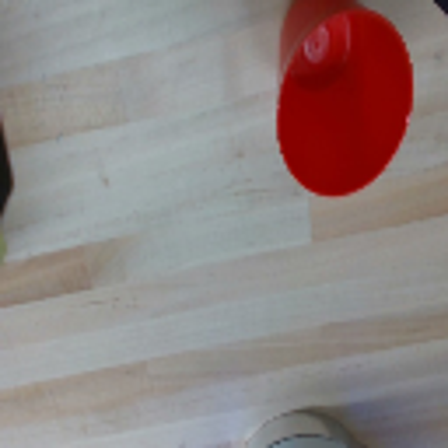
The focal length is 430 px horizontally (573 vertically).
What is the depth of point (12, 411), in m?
0.447
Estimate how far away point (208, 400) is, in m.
0.448
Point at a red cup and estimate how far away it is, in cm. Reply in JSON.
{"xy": [344, 99], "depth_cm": 30.1}
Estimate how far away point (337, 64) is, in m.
0.318
